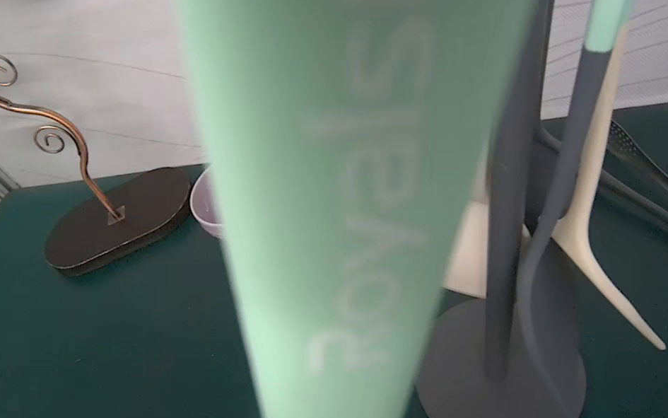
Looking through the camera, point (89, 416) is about 48.3 cm away.
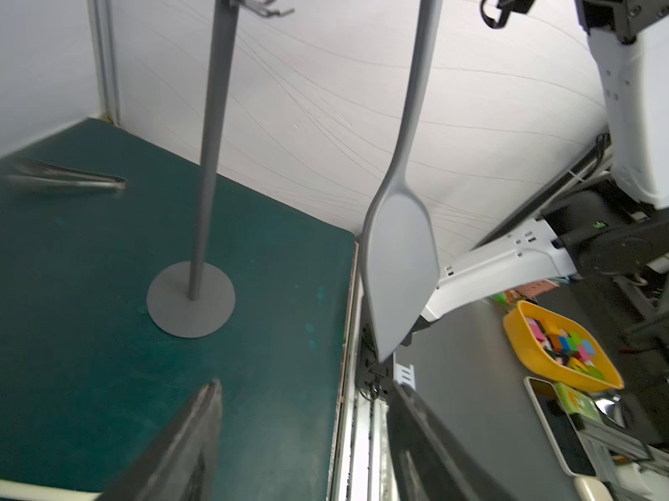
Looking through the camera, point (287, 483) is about 36.3 cm away.
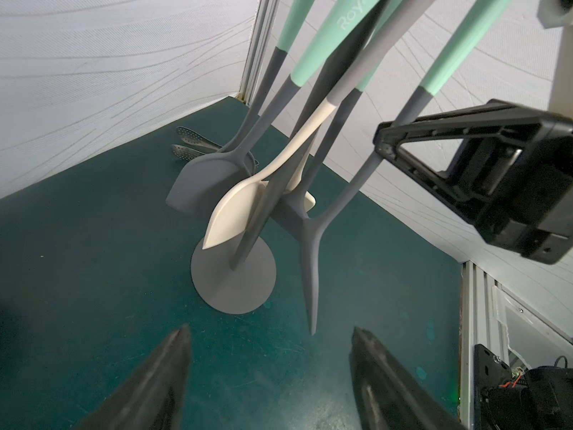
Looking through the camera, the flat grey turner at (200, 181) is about 25.5 cm away.
